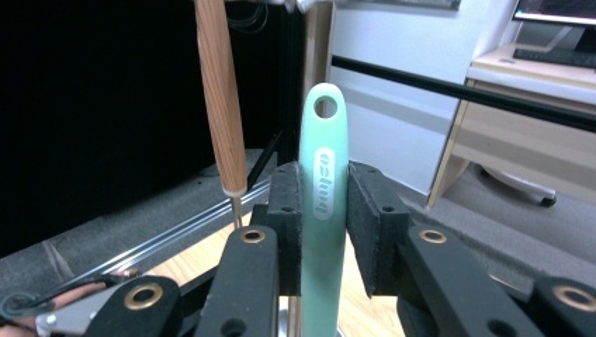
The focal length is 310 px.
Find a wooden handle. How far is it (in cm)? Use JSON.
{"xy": [218, 90], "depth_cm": 15.6}
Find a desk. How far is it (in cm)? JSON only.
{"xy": [534, 132], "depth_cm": 116.2}
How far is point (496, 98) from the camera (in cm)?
91.8
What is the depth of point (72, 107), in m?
1.053
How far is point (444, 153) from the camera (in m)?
1.414
